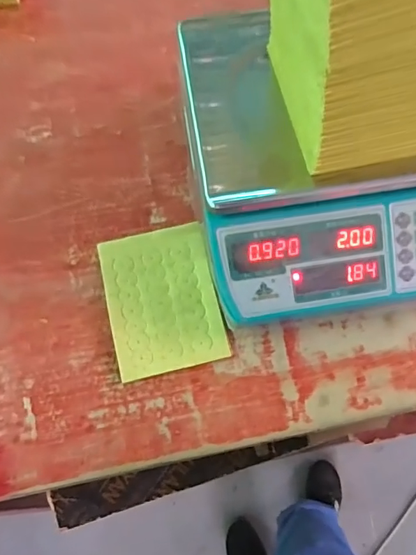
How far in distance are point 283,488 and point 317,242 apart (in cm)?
98.6

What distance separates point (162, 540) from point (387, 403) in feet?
3.501

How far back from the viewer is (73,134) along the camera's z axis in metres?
0.605

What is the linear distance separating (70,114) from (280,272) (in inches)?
13.59

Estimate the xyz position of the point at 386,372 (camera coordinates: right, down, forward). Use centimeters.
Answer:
(18.4, 9.8, 43.7)

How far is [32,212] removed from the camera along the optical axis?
1.840 ft

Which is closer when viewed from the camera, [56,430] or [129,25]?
[56,430]

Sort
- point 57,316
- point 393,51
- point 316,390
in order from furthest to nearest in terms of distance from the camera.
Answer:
point 57,316 > point 316,390 > point 393,51

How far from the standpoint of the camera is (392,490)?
1.122m

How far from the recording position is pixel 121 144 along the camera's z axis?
596 millimetres

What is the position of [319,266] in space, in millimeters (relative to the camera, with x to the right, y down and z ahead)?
(109, -9, 437)

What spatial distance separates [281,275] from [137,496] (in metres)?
0.657

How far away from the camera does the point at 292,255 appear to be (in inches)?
17.24

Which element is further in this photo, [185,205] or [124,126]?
[124,126]

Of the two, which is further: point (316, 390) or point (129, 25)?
point (129, 25)

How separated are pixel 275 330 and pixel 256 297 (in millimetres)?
52

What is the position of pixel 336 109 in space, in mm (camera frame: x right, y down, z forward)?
(102, -127, 365)

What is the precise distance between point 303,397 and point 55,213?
344mm

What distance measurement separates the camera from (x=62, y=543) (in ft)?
3.951

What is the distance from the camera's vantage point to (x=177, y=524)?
4.017 ft

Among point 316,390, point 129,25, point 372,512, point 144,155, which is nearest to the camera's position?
point 316,390

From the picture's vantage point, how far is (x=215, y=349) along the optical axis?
0.464 m

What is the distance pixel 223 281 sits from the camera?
0.444 metres
